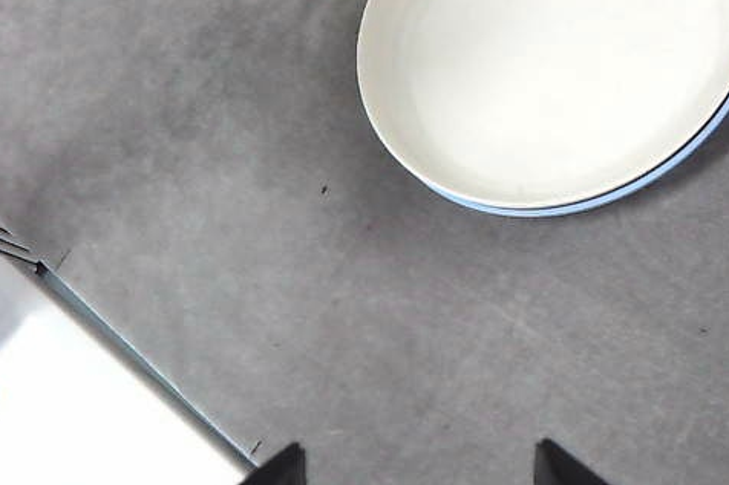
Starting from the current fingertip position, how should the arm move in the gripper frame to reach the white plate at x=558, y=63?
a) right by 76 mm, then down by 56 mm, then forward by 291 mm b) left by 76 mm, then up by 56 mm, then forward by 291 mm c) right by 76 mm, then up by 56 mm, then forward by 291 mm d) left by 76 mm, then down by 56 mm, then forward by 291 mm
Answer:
c)
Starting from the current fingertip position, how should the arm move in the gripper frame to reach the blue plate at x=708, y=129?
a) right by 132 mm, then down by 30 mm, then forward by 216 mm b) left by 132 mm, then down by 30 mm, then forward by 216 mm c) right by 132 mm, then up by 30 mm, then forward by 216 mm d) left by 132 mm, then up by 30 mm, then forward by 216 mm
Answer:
c)
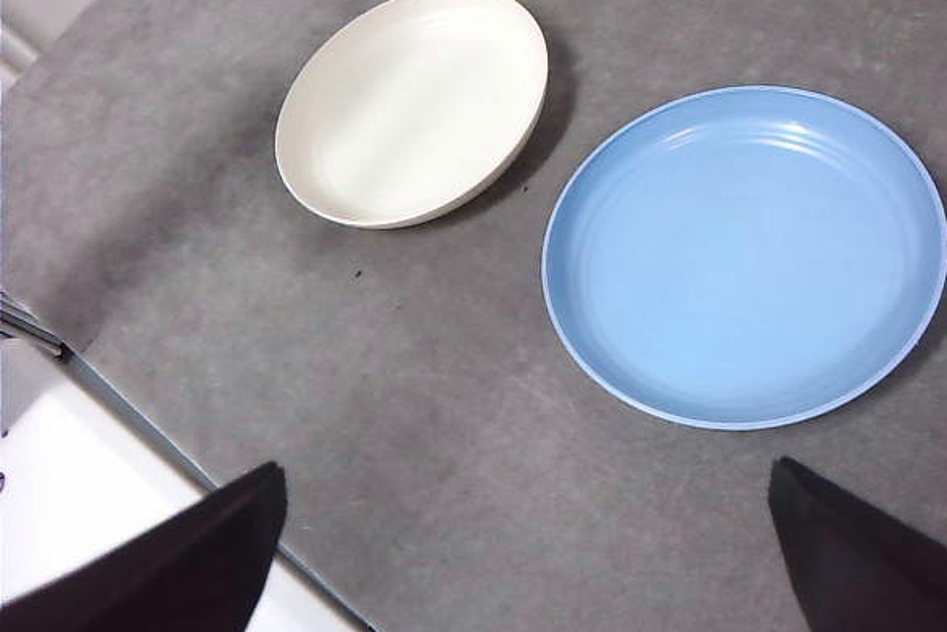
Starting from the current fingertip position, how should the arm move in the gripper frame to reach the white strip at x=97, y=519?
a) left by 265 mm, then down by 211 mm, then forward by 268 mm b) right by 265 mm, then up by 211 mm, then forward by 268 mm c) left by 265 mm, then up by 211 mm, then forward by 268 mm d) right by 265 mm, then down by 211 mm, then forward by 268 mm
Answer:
a)
